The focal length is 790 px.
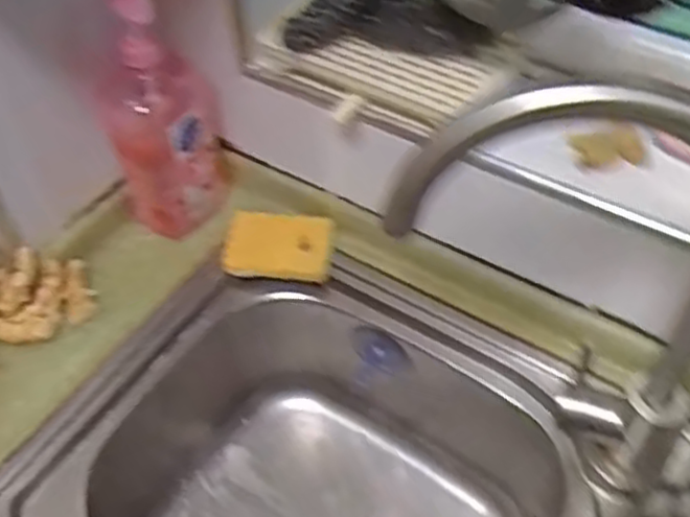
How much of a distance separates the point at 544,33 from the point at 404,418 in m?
0.435

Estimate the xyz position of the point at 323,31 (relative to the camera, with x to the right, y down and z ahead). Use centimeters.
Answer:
(-2.0, -20.5, 72.6)

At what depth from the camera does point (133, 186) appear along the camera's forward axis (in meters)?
0.863

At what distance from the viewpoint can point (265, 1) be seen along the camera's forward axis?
1.034 metres

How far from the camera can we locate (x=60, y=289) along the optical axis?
2.629ft

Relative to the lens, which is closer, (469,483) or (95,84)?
(95,84)

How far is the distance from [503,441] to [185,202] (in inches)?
16.88

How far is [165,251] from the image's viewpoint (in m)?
0.865

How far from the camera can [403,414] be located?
875mm

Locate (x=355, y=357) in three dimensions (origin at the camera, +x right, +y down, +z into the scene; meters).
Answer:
(0.012, 0.109, 0.856)

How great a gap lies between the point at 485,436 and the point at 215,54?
0.480 m

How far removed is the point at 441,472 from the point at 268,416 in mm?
219

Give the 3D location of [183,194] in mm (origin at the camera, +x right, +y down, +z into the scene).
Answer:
(-174, -68, 847)

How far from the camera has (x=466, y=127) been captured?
16.54 inches

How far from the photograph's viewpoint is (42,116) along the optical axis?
75.5 cm

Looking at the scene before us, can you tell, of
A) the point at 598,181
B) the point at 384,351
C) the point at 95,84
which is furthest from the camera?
the point at 384,351

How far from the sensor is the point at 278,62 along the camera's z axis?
30.01 inches

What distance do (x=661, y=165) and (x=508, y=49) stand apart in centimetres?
16.2

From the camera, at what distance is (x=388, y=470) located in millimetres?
875

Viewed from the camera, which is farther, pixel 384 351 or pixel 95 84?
pixel 384 351

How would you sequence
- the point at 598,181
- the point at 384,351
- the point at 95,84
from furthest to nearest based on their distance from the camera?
the point at 384,351 > the point at 95,84 > the point at 598,181

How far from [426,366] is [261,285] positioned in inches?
7.63

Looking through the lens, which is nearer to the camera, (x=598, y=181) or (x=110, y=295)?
(x=598, y=181)
